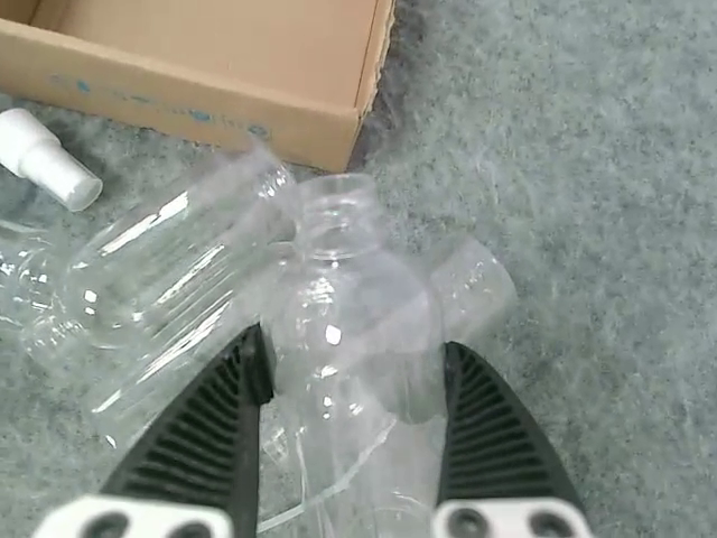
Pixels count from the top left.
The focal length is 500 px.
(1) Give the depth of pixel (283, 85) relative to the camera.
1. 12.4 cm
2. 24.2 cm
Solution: 2
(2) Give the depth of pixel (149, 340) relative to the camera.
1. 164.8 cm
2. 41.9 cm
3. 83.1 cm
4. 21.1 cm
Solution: 4
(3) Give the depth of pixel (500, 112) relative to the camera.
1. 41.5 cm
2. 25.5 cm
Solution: 2
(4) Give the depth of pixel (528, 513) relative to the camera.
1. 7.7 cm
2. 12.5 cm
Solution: 1
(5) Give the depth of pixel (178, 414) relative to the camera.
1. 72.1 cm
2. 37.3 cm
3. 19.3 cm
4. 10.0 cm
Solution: 4
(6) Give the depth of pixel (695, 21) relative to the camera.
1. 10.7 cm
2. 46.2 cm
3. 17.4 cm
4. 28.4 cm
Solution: 4
